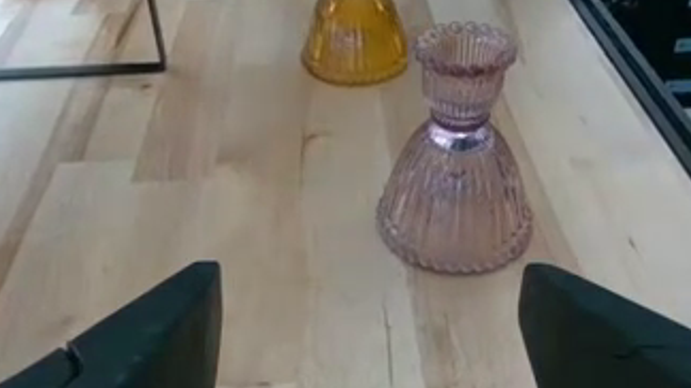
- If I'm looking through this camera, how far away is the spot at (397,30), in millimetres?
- About 415mm from the camera.
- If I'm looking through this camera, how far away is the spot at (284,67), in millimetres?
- About 431mm from the camera.
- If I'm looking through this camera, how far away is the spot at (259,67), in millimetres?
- About 432mm from the camera.
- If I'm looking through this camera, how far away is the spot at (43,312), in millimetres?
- About 285mm from the camera.
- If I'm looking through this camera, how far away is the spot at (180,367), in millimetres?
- About 83mm from the camera.
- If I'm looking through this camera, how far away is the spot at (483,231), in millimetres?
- About 292mm from the camera.
